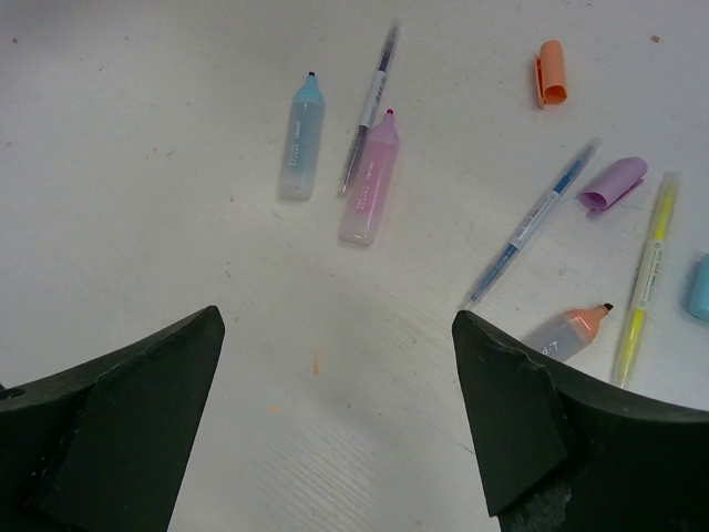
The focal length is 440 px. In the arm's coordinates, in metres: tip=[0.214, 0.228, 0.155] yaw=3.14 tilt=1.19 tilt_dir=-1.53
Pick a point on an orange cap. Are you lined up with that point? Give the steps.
Orange cap: pixel (550, 69)
Spot straight below the gripper: (369, 361)
Gap right in the picture ≈ 0.129 m
Gap up in the picture ≈ 0.197 m
Picture right, in the arm's axes = (cos(yaw), sin(yaw)) = (cos(3.14), sin(3.14)) = (-1.000, 0.002)
Picture up, in the arm's axes = (-sin(yaw), cos(yaw)) = (-0.002, -1.000)
Move = gap right · picture right + gap up · picture up = 0.129 · (-1.000, 0.002) + 0.197 · (-0.002, -1.000) = (-0.129, -0.197) m
New position = tip + move = (0.214, 0.228) + (-0.129, -0.197) = (0.085, 0.031) m
Distance to move = √((-0.129)² + (-0.197)²) = 0.235 m
Lined up (within 0.02 m)? 0.235 ≥ 0.02, so no
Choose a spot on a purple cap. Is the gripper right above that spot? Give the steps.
Purple cap: pixel (622, 177)
Spot straight below the gripper: (369, 361)
Gap right in the picture ≈ 0.164 m
Gap up in the picture ≈ 0.112 m
Picture right, in the arm's axes = (cos(yaw), sin(yaw)) = (cos(3.14), sin(3.14)) = (-1.000, 0.002)
Picture up, in the arm's axes = (-sin(yaw), cos(yaw)) = (-0.002, -1.000)
Move = gap right · picture right + gap up · picture up = 0.164 · (-1.000, 0.002) + 0.112 · (-0.002, -1.000) = (-0.164, -0.112) m
New position = tip + move = (0.214, 0.228) + (-0.164, -0.112) = (0.050, 0.116) m
Distance to move = √((-0.164)² + (-0.112)²) = 0.199 m
Lined up (within 0.02 m)? 0.199 ≥ 0.02, so no
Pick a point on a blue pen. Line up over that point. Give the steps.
Blue pen: pixel (547, 202)
Spot straight below the gripper: (369, 361)
Gap right in the picture ≈ 0.122 m
Gap up in the picture ≈ 0.104 m
Picture right, in the arm's axes = (cos(yaw), sin(yaw)) = (cos(3.14), sin(3.14)) = (-1.000, 0.002)
Picture up, in the arm's axes = (-sin(yaw), cos(yaw)) = (-0.002, -1.000)
Move = gap right · picture right + gap up · picture up = 0.122 · (-1.000, 0.002) + 0.104 · (-0.002, -1.000) = (-0.122, -0.104) m
New position = tip + move = (0.214, 0.228) + (-0.122, -0.104) = (0.092, 0.124) m
Distance to move = √((-0.122)² + (-0.104)²) = 0.160 m
Lined up already (within 0.02 m)? 0.160 ≥ 0.02, so no
